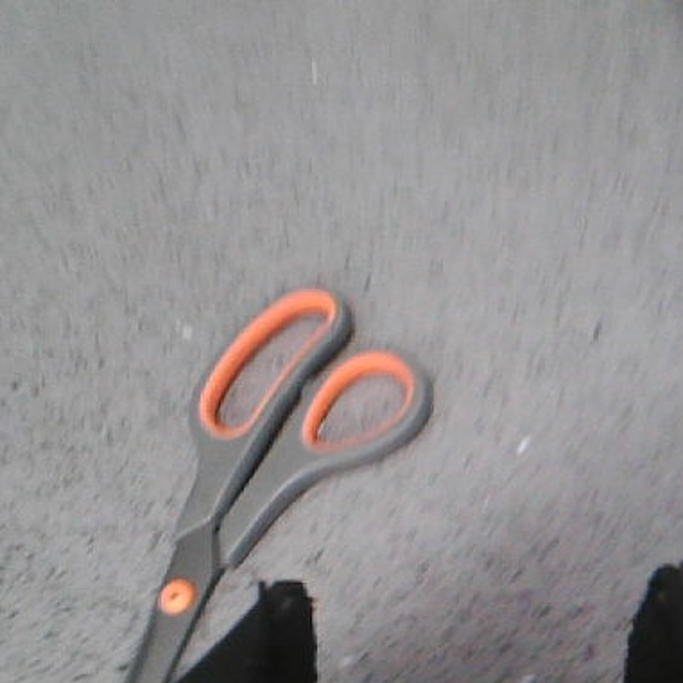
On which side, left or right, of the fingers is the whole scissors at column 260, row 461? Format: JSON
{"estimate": "left"}
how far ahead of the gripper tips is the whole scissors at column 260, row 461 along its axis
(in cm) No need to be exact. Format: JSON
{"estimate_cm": 18}
